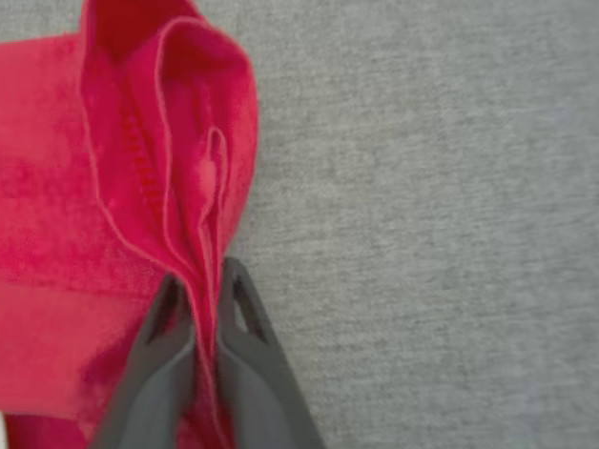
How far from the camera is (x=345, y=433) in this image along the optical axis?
0.331ft

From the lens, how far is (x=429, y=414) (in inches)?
4.12

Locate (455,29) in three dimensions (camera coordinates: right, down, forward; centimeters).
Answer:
(4.0, -5.1, 13.5)

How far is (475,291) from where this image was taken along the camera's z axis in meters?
0.113

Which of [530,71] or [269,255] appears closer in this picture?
[269,255]

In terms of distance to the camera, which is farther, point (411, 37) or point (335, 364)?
point (411, 37)

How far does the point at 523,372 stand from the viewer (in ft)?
0.360

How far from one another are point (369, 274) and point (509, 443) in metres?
0.043

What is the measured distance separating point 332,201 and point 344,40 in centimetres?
4.6

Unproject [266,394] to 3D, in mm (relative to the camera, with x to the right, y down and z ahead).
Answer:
(-5, 24, 68)

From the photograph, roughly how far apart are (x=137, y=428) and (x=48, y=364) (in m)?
0.046

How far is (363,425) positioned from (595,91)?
100 millimetres

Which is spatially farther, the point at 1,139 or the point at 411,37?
the point at 411,37

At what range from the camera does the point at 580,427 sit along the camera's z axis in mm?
108

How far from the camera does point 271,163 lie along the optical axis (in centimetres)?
11.6

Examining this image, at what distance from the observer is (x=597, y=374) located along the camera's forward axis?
11.2cm

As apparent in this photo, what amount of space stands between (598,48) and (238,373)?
127mm

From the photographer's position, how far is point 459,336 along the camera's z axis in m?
0.110

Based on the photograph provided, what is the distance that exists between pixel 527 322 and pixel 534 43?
7.2 centimetres

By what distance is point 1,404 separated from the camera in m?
0.089

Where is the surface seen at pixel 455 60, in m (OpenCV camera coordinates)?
(0.038, -0.042, 0.132)
